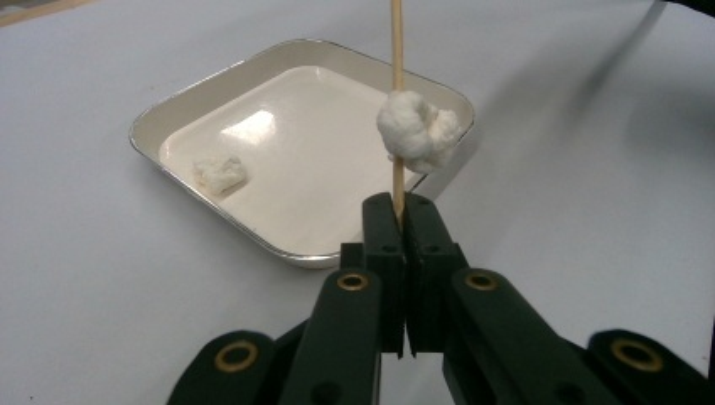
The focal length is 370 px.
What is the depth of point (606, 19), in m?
0.348
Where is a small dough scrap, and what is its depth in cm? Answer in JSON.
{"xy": [220, 171], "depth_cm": 17.8}
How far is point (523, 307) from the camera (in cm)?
6.1
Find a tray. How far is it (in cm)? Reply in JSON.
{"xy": [282, 110], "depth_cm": 23.2}
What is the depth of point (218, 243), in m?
0.167
